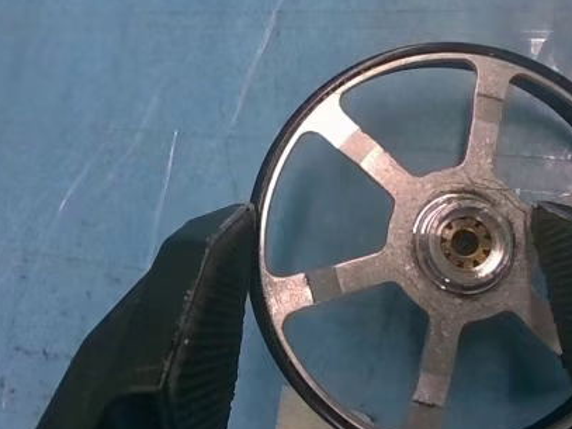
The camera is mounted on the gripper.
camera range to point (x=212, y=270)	7.9cm
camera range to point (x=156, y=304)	7.3cm
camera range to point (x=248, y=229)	9.7cm
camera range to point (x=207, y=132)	15.8cm
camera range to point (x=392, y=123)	13.7cm
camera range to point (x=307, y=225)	14.3cm
